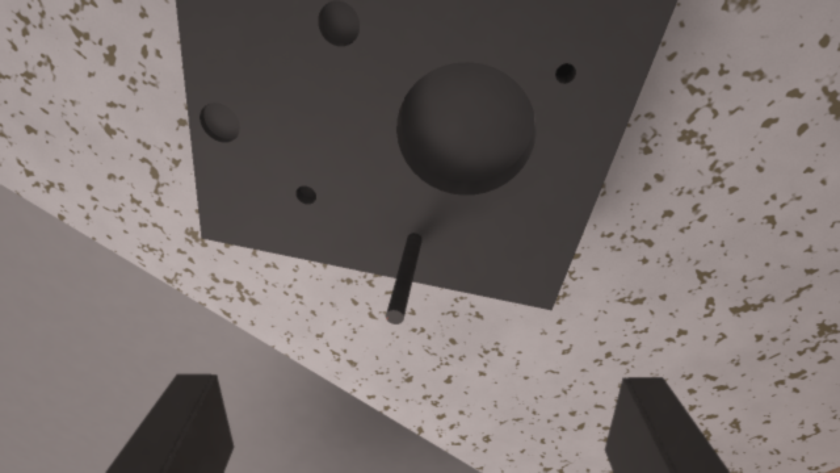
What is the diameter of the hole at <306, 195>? 1 centimetre
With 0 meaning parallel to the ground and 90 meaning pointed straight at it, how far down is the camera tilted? 56 degrees
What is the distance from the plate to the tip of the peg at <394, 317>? 5 centimetres
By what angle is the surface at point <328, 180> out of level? 0 degrees
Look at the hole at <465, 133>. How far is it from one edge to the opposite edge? 5 centimetres
